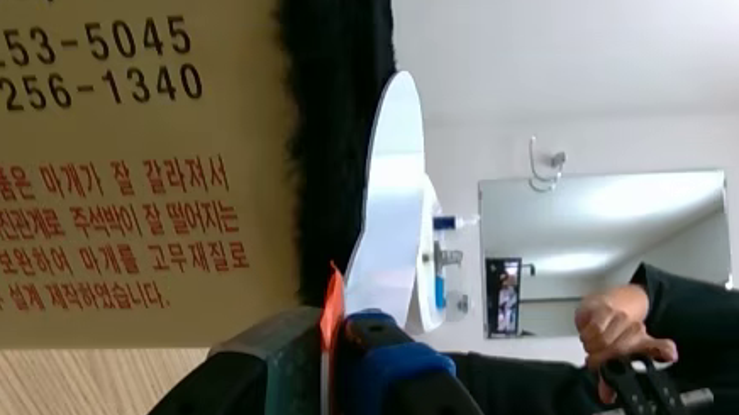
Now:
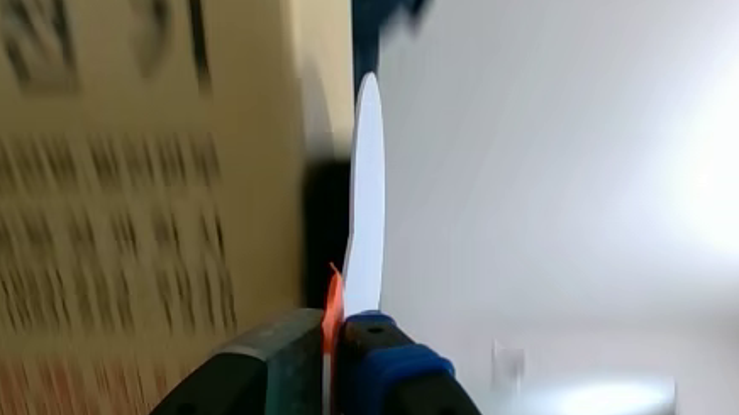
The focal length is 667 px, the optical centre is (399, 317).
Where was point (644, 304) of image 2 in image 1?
[695, 83]
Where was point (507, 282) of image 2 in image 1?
[543, 69]
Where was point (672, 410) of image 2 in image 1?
[720, 198]
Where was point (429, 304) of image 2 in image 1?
[460, 101]
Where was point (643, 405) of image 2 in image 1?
[689, 197]
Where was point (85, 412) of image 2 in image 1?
[41, 220]
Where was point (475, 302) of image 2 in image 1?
[509, 95]
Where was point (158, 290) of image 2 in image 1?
[90, 48]
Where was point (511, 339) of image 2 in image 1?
[548, 133]
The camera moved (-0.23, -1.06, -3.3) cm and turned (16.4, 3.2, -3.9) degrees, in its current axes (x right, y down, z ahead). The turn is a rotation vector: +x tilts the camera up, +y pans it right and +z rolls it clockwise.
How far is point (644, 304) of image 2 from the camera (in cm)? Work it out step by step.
Same point in image 1: (695, 83)
Lens distortion: small
With the camera's turn undone = (695, 83) rotated by (-16.4, -3.2, 3.9) degrees = (645, 303)
Shift in x = 645 - 644 = 1 px, too small to triangulate
Depth by eye ≈ 219.0 cm
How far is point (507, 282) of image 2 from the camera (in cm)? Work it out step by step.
Same point in image 1: (543, 69)
Lens distortion: small
With the camera's turn undone = (543, 69) rotated by (-16.4, -3.2, 3.9) degrees = (506, 280)
Shift in y = 280 - 282 = -2 px, too small to triangulate
Depth by eye ≈ 211.2 cm
